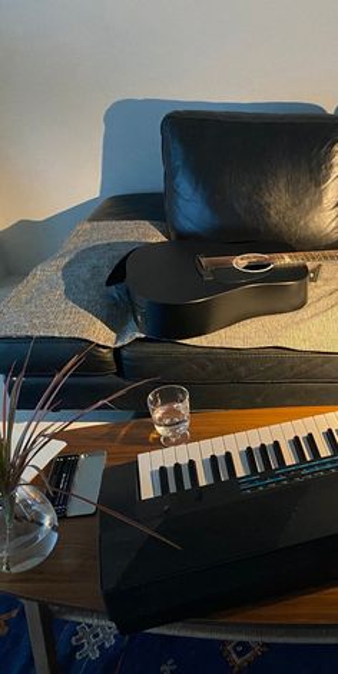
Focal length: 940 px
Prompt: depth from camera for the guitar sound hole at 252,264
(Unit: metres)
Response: 2.29 m

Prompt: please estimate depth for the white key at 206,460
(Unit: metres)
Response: 1.71 m

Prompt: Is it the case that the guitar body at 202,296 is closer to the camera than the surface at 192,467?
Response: no

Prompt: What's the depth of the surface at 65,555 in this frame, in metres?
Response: 1.61 m

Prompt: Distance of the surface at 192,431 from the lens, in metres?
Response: 1.83 m

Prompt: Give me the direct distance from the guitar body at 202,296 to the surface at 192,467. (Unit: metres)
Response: 0.57 m

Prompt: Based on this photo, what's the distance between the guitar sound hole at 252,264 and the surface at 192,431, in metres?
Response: 0.61 m

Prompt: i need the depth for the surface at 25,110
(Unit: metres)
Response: 2.87 m

